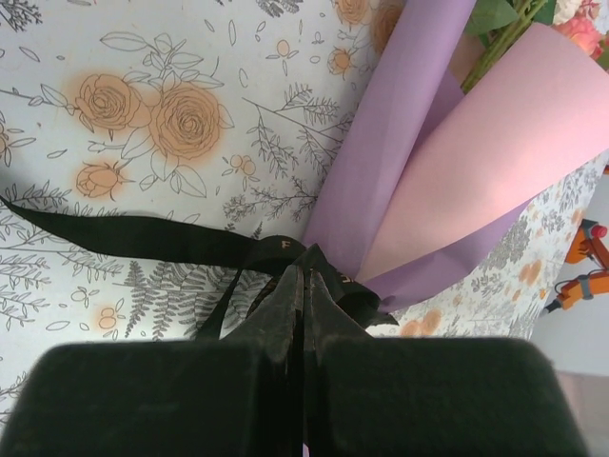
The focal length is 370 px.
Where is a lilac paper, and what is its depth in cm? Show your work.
Location: (364, 173)
Edge pixels: (357, 113), (415, 139)
Size in pixels = √((415 − 357)² + (139 − 113)²) = 64 px
Actual size ≈ 4.3 cm
Distance = focal length × actual size ÷ size in pixels = 370 × 4.3 ÷ 64 = 24.9 cm
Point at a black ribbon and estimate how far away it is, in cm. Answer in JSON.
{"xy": [140, 237], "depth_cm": 21.3}
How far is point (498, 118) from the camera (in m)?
0.23
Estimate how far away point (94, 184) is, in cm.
19.2
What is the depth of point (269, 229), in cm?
26.7
